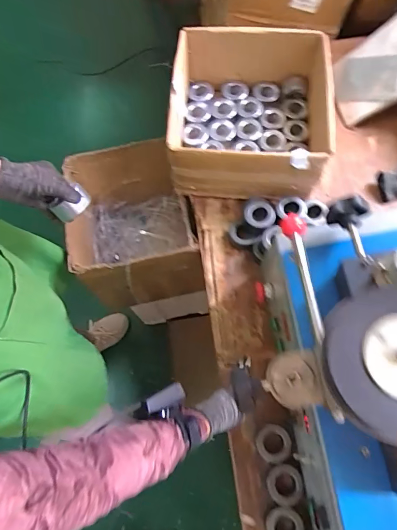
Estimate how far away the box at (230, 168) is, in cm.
82.5
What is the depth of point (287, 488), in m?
0.627
